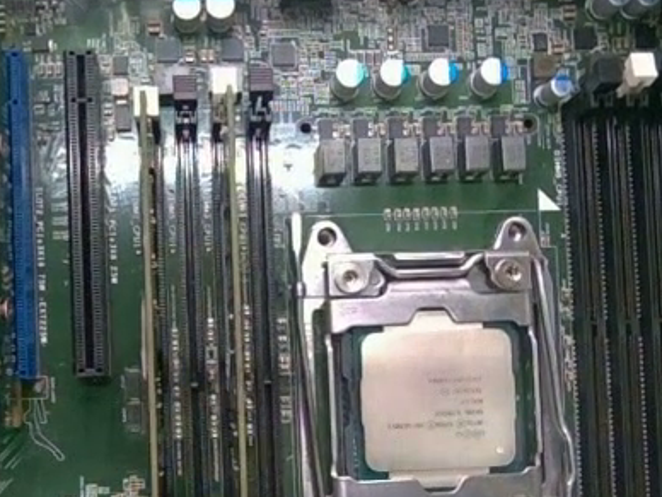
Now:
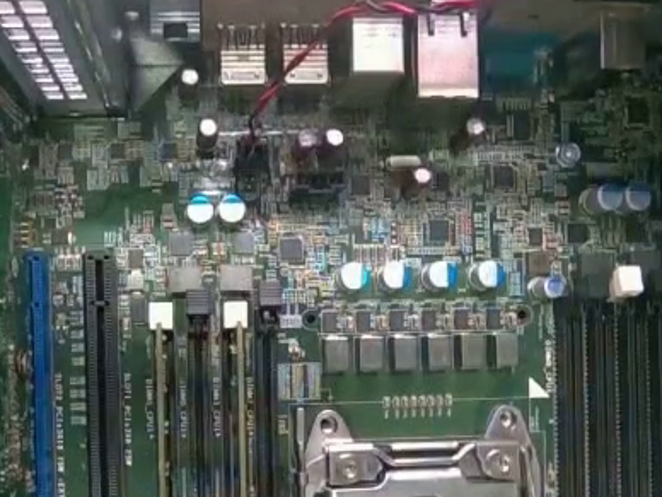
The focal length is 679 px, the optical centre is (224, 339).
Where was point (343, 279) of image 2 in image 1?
[339, 79]
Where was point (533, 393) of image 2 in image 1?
[542, 206]
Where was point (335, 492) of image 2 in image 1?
[335, 303]
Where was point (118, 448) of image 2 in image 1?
[103, 262]
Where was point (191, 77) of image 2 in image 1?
out of view
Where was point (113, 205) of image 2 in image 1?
[96, 12]
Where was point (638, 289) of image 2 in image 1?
[652, 75]
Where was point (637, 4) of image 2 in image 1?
out of view
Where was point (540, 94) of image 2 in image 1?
out of view
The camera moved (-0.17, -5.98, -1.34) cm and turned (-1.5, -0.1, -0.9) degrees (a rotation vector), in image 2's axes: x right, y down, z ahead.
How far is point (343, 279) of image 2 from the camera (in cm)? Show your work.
Match in image 1: (339, 79)
Lens distortion: small
Without the rotation = (339, 79) rotated by (1.5, 0.1, 0.9) degrees = (346, 60)
Parallax in y = 60 - 279 = -219 px
Pixels from centre = 60 - 339 = -279 px
Depth = (focal length · move down - pixels from centre · move ahead) / parallax = (679 · (-5.98) - (-279) · (-1.34)) / (-219) = (-4060.42 - 373.86) / (-219) = -4434.28 / (-219) = 20.2 cm
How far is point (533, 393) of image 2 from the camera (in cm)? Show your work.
Match in image 1: (542, 206)
Lens distortion: small
Without the rotation = (542, 206) rotated by (1.5, 0.1, 0.9) degrees = (547, 192)
Parallax in y = 192 - 393 = -201 px
Pixels from centre = 192 - 339 = -147 px
Depth = (focal length · move down - pixels from centre · move ahead) / parallax = (679 · (-5.98) - (-147) · (-1.34)) / (-201) = (-4060.42 - 196.98) / (-201) = -4257.4 / (-201) = 21.2 cm
